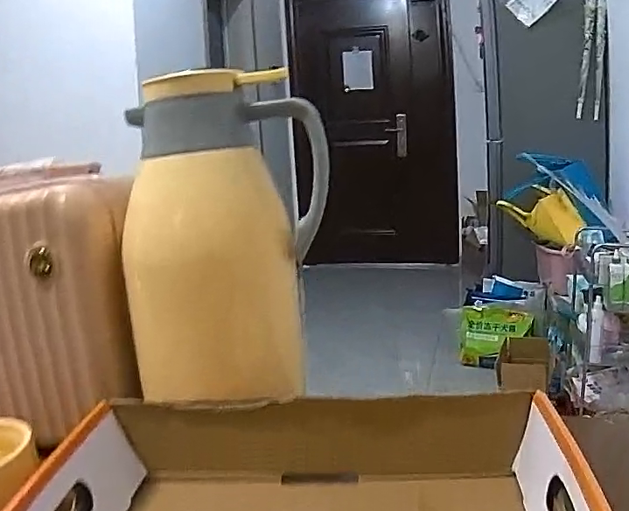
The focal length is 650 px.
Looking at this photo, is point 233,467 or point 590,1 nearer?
point 233,467

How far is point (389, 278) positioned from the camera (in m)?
4.54

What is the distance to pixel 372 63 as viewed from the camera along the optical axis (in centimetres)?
458.3

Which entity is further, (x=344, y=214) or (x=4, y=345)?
(x=344, y=214)

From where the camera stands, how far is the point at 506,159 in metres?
2.90

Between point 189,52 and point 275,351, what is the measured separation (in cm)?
308.0

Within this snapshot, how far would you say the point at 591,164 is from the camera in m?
2.80

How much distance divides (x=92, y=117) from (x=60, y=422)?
253.8 centimetres

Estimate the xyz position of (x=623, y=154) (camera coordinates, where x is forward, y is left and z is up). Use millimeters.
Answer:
(2452, -1240, 475)

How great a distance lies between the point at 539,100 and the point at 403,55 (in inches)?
73.53

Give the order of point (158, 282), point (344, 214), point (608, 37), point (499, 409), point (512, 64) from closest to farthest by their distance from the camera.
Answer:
point (499, 409), point (158, 282), point (608, 37), point (512, 64), point (344, 214)

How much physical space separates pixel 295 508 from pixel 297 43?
4.63 m

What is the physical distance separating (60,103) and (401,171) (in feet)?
8.28

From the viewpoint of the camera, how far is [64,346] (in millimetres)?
511

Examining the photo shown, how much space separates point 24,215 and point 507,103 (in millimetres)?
2703

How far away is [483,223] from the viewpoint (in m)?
3.62

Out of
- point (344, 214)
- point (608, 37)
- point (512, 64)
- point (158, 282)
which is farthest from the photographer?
point (344, 214)

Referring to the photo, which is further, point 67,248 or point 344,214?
point 344,214

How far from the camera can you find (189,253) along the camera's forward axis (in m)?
0.48

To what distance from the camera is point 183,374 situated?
498mm

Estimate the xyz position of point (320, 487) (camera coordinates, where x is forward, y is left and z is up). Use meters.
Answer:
(0.464, -0.004, -0.172)

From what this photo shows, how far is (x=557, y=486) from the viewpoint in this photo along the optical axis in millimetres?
370

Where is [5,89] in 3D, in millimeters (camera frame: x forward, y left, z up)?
(2877, 1474, 888)
